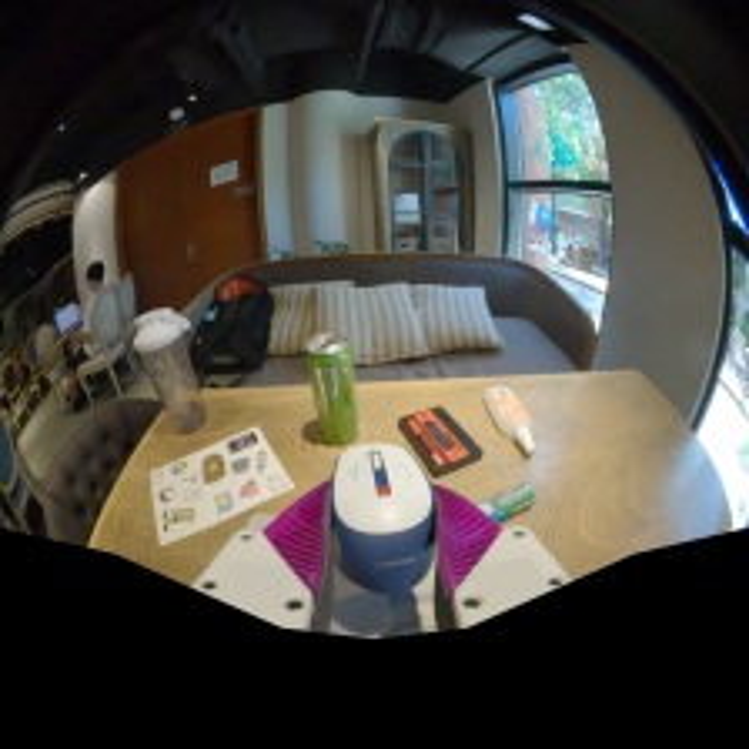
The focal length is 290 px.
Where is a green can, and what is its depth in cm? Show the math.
Position in the image: (329, 362)
Endpoints: (313, 390), (353, 387)
Apparent span = sqrt((353 - 313)^2 + (390 - 387)^2) = 40 px
Real span ≈ 5.2 cm
Depth = focal length * real span / apparent span = 290 * 5.2 / 40 = 37.7 cm
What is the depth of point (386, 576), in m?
0.116
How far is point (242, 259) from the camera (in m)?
2.519
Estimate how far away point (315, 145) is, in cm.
199.6
